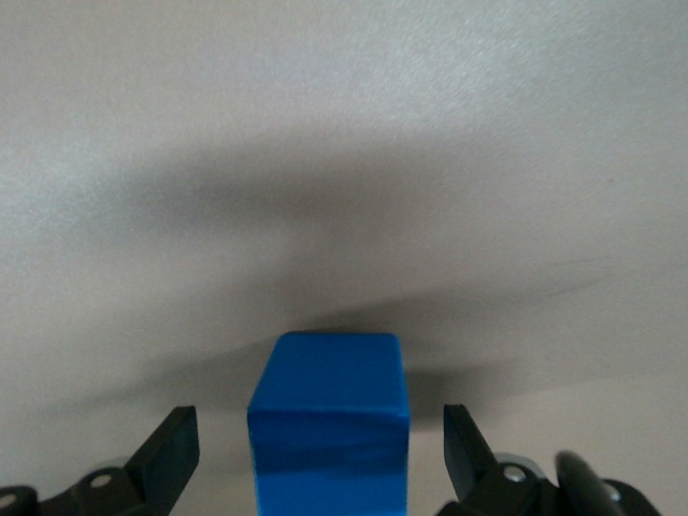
the surface at (113, 489) distance from lens: 100mm
camera range to the surface at (603, 467): 178mm
straight-line distance the surface at (201, 244) to the surface at (156, 360): 57mm
more remote of the surface at (156, 360) and the surface at (169, 178): The surface at (156, 360)
distance the surface at (169, 178) to the surface at (603, 467): 214mm
camera range to the surface at (201, 244): 158mm
the surface at (198, 163) camera depth: 149mm
the surface at (420, 122) camera distance: 140mm
